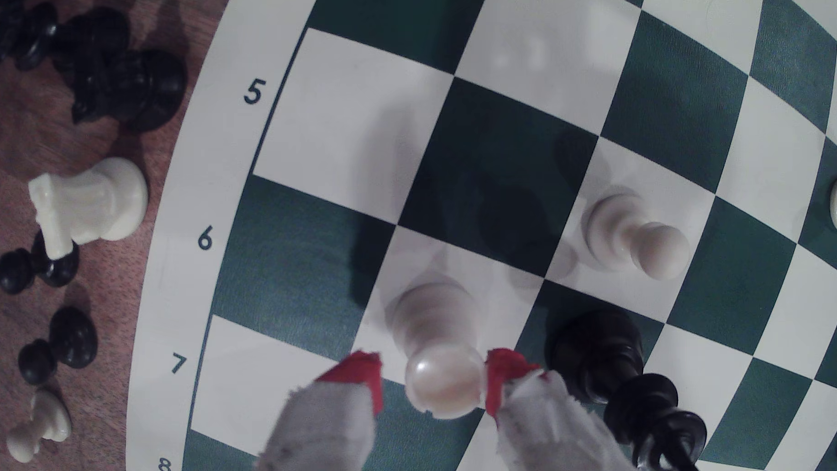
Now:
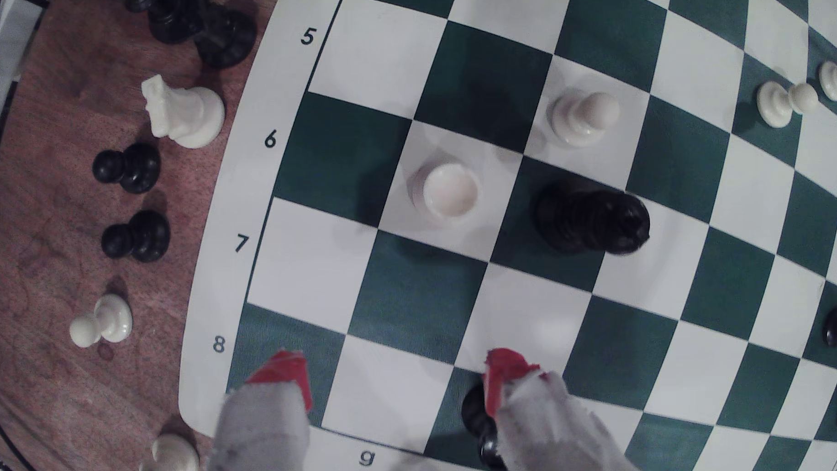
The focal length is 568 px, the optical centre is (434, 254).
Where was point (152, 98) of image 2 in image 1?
[41, 209]
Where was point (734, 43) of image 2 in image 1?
[816, 123]
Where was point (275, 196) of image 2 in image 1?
[214, 314]
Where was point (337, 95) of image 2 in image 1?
[292, 182]
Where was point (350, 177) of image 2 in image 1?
[310, 297]
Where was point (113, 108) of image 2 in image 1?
[25, 171]
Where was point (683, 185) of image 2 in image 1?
[732, 312]
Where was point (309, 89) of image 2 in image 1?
[254, 171]
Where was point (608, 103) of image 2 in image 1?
[675, 245]
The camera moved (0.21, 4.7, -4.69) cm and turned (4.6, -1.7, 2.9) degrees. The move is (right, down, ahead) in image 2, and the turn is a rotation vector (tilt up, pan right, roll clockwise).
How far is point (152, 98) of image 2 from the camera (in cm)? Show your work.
In image 1: (41, 209)
Lens distortion: too large to triangulate
Depth ≈ 13.8 cm
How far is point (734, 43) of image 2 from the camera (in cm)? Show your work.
In image 1: (816, 123)
Lens distortion: too large to triangulate
Depth ≈ 17.5 cm
